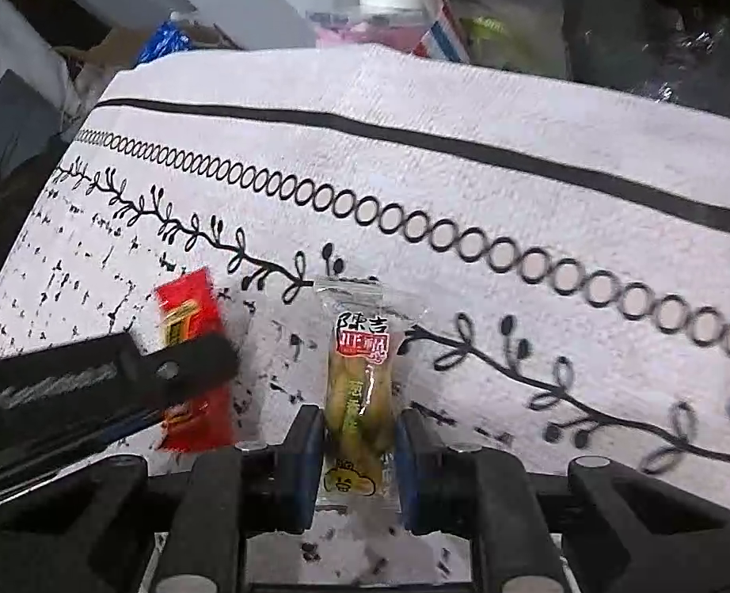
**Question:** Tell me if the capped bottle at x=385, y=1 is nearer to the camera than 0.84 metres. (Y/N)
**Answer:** Y

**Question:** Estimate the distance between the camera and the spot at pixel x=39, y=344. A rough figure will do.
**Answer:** About 0.35 metres

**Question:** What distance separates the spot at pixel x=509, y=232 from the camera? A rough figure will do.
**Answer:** About 0.18 metres

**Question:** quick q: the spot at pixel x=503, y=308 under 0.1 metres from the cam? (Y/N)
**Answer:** N

